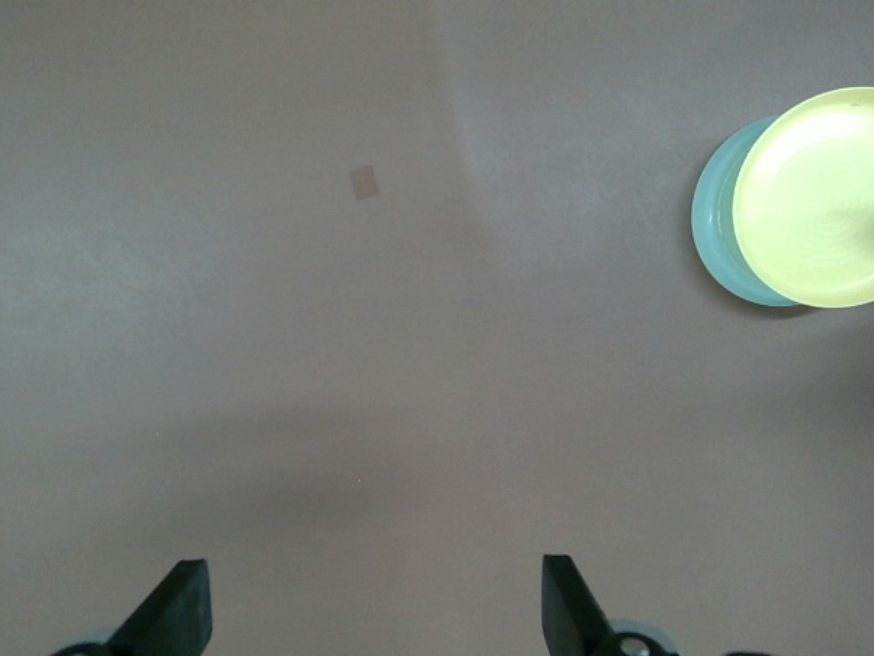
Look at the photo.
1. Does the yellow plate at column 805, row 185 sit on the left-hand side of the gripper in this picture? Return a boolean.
false
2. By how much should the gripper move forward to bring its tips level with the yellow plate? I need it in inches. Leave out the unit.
10.8
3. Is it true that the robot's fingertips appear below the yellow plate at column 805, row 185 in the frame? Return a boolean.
true
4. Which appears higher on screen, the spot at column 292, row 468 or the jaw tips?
the spot at column 292, row 468
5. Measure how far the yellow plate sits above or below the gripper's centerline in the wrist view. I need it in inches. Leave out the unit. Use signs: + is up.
6.6
